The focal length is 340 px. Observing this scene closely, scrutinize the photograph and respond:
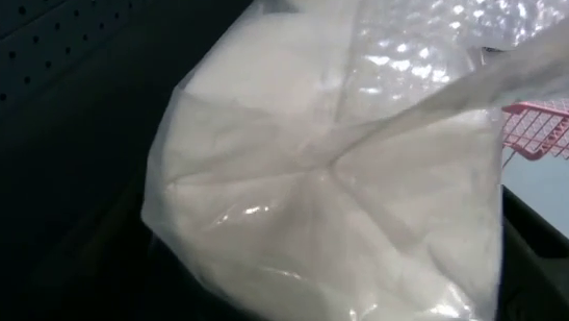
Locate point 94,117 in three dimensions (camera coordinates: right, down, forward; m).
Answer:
(-0.171, -0.038, 0.298)

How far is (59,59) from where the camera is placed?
0.314 metres

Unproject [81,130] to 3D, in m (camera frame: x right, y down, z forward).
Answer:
(-0.177, -0.026, 0.289)

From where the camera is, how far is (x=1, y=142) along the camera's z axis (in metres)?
0.263

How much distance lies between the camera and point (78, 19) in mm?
323

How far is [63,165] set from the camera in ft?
0.873

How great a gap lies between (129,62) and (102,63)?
25mm

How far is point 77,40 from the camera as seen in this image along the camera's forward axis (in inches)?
12.88

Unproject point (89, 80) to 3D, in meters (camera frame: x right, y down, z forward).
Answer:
(-0.185, -0.075, 0.316)

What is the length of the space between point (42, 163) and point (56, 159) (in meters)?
0.010

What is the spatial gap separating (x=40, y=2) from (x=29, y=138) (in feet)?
0.385

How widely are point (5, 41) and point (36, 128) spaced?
72 millimetres

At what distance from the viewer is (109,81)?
322 millimetres

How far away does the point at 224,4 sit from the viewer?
16.84 inches

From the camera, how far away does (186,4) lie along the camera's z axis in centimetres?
41.2

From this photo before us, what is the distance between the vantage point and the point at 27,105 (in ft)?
0.941

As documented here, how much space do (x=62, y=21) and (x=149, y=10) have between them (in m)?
0.106
